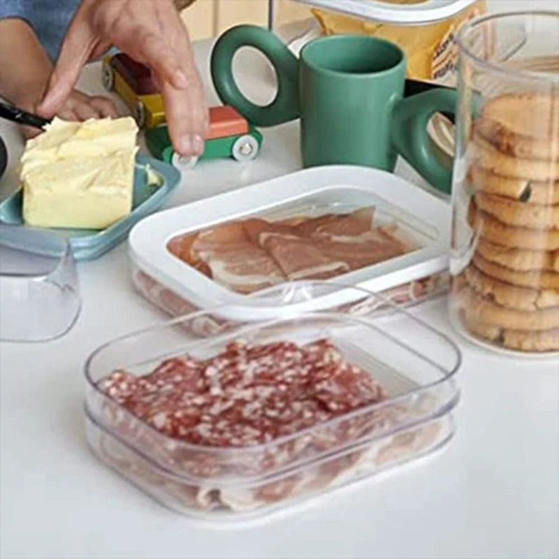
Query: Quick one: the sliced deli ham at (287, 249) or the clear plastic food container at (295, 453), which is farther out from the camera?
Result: The sliced deli ham
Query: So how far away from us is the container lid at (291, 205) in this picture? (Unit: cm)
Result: 130.9 cm
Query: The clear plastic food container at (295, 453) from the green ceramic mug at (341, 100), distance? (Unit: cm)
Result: 32.0 cm
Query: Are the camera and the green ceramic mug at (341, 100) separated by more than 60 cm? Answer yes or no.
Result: Yes
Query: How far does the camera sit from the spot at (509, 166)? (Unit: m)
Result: 1.162 m
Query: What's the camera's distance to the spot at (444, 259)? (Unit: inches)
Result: 48.8 in
